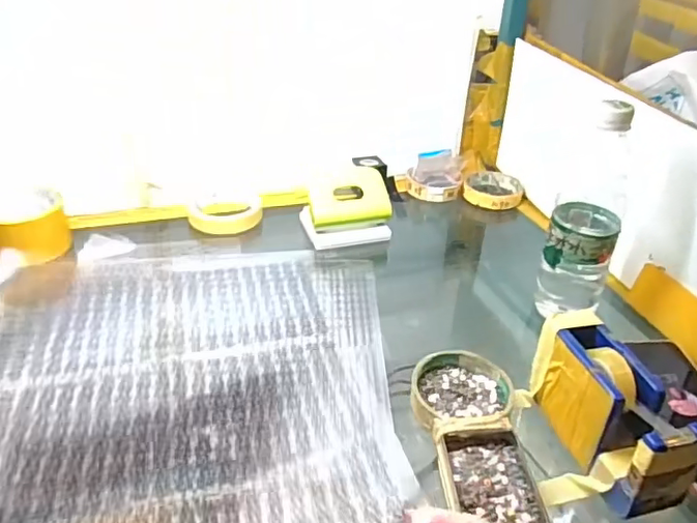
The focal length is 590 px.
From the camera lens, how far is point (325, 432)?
0.47m

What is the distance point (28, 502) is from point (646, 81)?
71.7 cm

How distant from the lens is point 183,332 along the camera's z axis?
0.57 metres

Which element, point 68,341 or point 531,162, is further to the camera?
point 531,162

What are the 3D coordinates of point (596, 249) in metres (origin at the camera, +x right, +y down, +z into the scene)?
(0.234, -0.012, 0.546)

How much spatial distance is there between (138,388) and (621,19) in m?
0.82

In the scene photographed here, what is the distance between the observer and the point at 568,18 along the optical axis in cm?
96.0

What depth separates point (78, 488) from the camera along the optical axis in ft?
1.43

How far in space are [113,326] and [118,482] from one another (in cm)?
18.3

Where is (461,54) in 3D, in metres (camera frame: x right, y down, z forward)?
(0.169, -0.311, 0.853)

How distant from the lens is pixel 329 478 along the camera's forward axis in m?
0.42

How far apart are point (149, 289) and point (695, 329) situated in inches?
21.94

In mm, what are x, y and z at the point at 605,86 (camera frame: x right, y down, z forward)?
(307, -209, 676)

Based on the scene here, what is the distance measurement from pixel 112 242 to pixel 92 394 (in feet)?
0.71

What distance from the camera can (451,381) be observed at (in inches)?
20.49

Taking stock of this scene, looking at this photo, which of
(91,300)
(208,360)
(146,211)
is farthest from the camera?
(146,211)

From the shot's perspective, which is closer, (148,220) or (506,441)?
(506,441)

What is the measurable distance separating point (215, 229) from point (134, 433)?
33.0cm

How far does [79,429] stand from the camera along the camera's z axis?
478 millimetres

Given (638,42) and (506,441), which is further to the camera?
(638,42)

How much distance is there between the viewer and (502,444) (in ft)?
1.53

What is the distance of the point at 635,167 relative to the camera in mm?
637

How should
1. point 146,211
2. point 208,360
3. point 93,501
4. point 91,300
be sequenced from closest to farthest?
point 93,501
point 208,360
point 91,300
point 146,211
